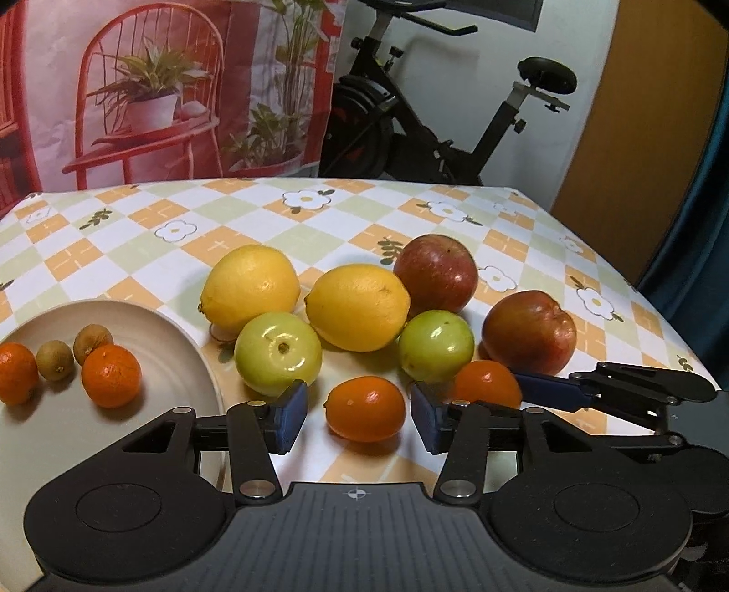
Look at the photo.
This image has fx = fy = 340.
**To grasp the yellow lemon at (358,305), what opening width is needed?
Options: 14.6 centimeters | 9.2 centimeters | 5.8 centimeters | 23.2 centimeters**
5.8 centimeters

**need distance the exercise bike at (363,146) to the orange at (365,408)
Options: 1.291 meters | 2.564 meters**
1.291 meters

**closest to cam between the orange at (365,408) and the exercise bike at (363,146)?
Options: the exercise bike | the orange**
the orange

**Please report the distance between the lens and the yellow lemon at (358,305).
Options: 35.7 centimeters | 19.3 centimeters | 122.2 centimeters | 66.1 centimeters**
19.3 centimeters

